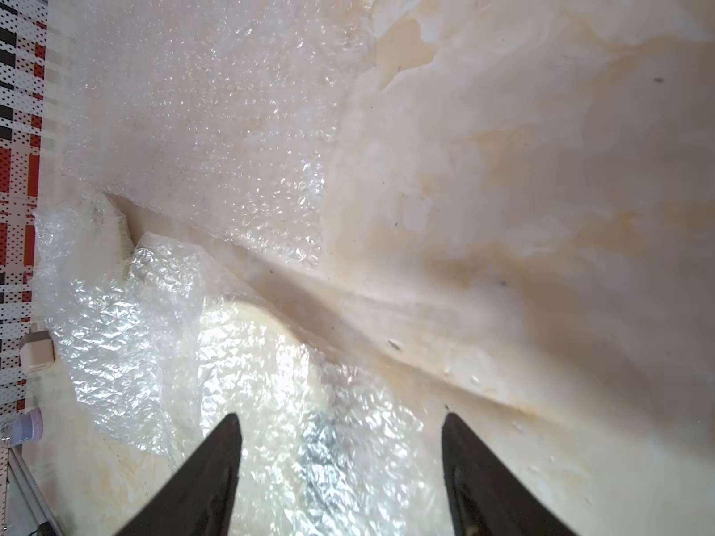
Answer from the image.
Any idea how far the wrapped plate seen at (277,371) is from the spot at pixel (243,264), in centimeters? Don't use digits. eight centimetres
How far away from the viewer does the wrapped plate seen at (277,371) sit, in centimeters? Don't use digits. fifteen centimetres
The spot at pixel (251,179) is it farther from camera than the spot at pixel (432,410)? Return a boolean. true
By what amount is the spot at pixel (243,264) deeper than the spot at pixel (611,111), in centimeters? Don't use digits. eight centimetres
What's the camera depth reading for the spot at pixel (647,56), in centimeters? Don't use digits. twelve centimetres
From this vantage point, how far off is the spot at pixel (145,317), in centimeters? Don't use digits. twenty-two centimetres
